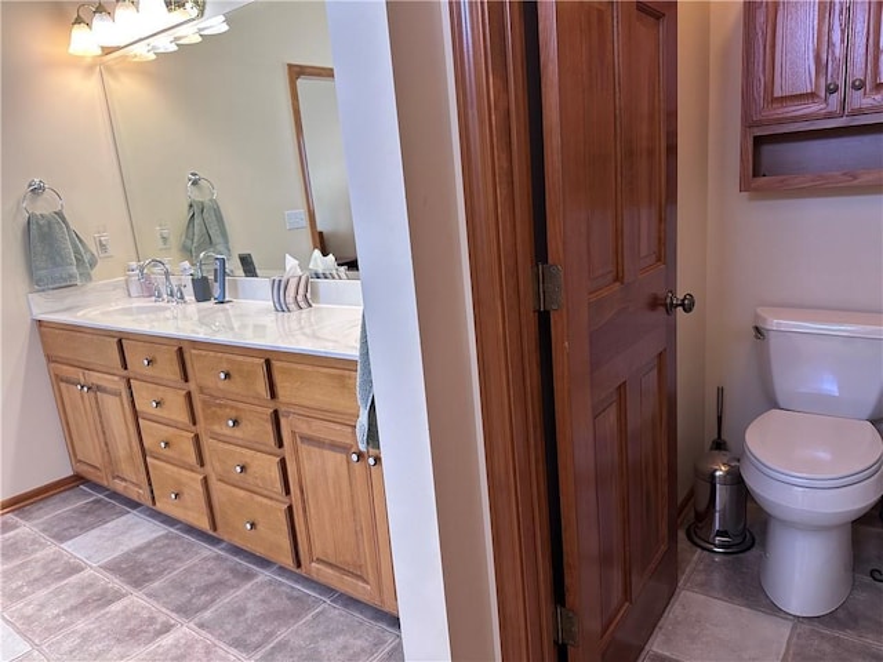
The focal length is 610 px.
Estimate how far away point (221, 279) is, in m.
2.646
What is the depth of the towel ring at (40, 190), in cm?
277.0
